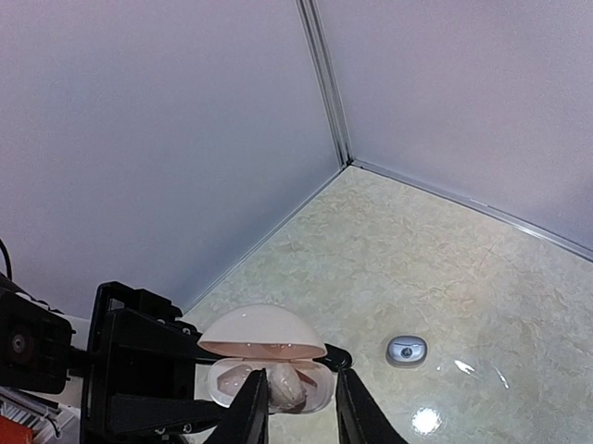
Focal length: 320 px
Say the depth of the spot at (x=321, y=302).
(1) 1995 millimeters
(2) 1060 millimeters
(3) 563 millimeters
3
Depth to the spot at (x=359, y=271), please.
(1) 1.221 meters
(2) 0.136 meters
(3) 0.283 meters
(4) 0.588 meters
4
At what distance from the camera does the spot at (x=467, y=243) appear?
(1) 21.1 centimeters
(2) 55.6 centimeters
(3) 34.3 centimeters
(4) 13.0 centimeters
2
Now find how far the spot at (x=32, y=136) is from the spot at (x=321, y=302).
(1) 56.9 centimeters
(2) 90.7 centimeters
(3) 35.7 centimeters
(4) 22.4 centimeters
1
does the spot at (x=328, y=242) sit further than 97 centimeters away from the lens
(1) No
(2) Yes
1
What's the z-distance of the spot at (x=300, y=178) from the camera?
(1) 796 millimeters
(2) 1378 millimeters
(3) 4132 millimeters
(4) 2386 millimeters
1
